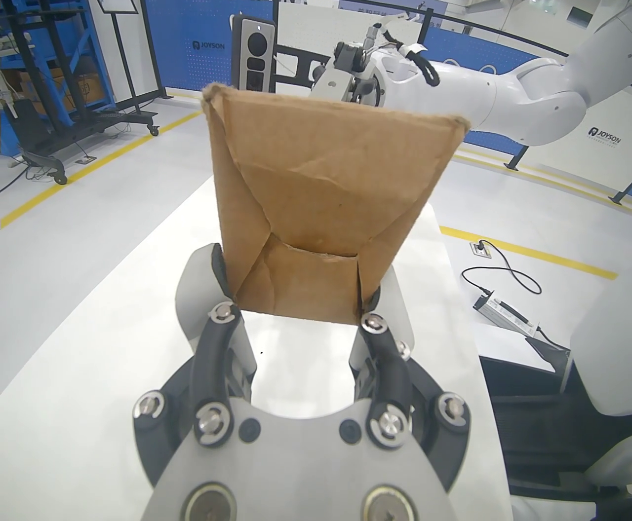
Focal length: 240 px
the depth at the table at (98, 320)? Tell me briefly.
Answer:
The distance between the lens and the table at (98, 320) is 30.8 cm.
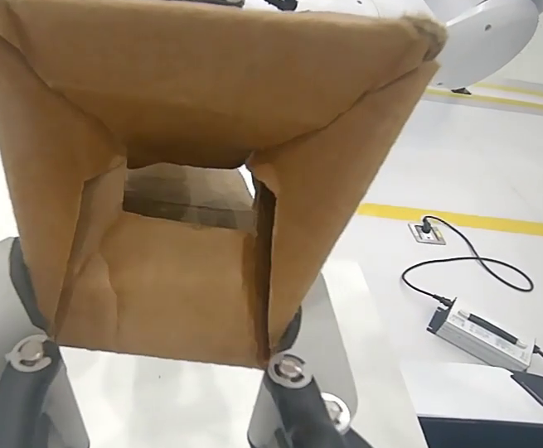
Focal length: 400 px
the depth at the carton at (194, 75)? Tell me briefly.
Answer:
The distance between the lens and the carton at (194, 75) is 7.3 cm.
